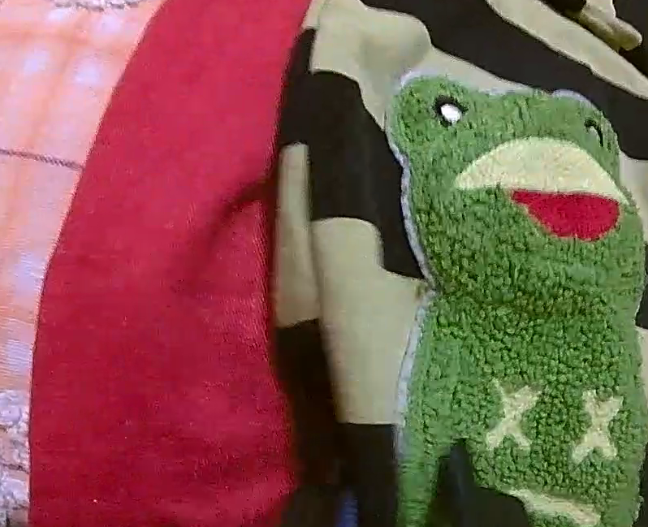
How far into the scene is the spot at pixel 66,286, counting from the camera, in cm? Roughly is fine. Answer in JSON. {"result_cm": 10}
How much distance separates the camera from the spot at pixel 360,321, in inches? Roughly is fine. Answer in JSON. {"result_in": 4}
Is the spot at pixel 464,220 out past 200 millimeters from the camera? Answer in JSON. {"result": false}
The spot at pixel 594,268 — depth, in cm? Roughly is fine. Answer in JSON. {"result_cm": 14}
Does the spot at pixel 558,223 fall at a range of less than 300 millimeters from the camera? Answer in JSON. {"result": true}
